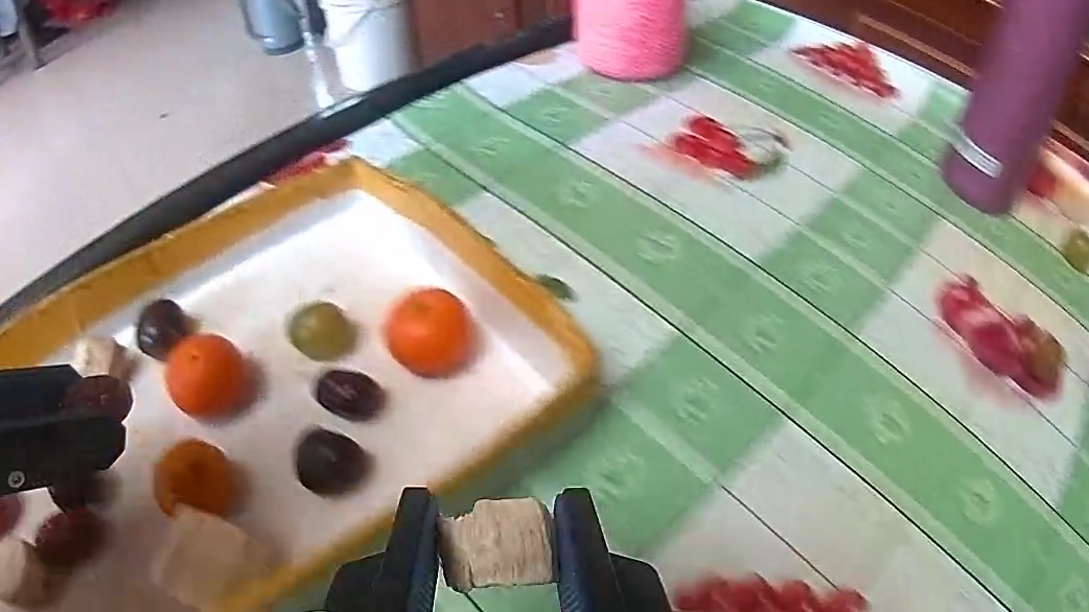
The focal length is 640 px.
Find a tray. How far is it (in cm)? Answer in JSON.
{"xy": [494, 272], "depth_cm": 24.4}
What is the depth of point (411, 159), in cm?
35.9
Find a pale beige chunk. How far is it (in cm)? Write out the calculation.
Position in the image: (496, 543)
Edge pixels: (491, 499), (500, 588)
Size in pixels = √((500 − 491)² + (588 − 499)²) = 89 px
Actual size ≈ 1.7 cm
Depth = focal length × actual size / size in pixels = 640 × 1.7 / 89 = 12.2 cm
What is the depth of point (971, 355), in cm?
24.8
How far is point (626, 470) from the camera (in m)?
0.228
